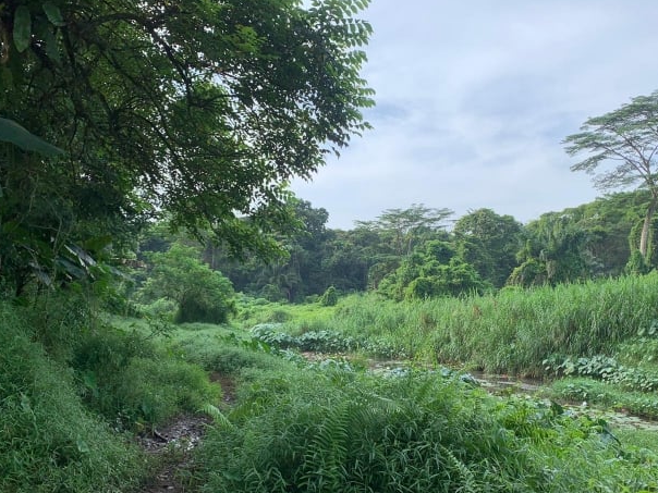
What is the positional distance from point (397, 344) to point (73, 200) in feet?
37.5

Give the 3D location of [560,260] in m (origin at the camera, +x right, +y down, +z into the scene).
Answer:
(9.43, 0.59, 20.55)

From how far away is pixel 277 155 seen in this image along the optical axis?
695cm

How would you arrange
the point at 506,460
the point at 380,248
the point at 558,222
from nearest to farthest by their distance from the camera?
1. the point at 506,460
2. the point at 558,222
3. the point at 380,248

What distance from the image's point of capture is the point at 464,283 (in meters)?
22.0

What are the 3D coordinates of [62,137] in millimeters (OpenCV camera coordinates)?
(-3105, -1265, 6106)

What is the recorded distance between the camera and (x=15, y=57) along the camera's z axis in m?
5.01

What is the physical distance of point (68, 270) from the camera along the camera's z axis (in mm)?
5964

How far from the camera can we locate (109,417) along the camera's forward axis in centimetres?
511

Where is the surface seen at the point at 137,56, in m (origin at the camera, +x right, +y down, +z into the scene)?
(-2.17, -2.16, 5.96)

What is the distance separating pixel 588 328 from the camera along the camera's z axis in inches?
473

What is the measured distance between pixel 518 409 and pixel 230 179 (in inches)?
175

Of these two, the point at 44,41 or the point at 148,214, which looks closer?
the point at 44,41

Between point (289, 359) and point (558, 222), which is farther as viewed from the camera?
point (558, 222)

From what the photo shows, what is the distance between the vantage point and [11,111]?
18.4 ft

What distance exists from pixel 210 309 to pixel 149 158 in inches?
471

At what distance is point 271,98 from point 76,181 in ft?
8.71

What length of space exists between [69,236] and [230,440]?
3.46 metres

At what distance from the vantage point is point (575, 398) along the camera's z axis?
8.94 m

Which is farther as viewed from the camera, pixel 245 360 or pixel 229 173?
pixel 245 360

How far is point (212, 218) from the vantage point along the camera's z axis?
7.26 meters

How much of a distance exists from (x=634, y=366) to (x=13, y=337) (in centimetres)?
1102

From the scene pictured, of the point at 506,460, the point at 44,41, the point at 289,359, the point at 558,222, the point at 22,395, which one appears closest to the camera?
the point at 506,460
